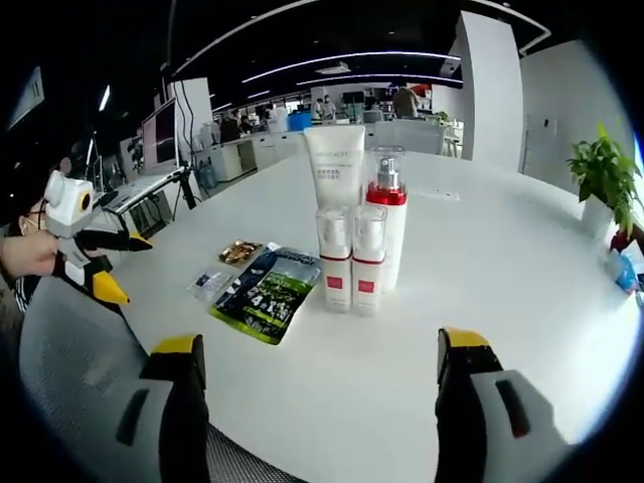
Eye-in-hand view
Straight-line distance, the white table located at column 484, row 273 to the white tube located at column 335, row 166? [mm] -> approx. 259 mm
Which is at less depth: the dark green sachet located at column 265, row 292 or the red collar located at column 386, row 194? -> the red collar
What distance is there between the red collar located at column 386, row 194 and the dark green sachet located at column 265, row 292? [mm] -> approx. 189 mm
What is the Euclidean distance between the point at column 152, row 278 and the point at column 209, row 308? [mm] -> approx. 188 mm
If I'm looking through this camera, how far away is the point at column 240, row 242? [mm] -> approx. 382 mm
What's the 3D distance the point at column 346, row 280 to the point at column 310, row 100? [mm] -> approx. 5776 mm
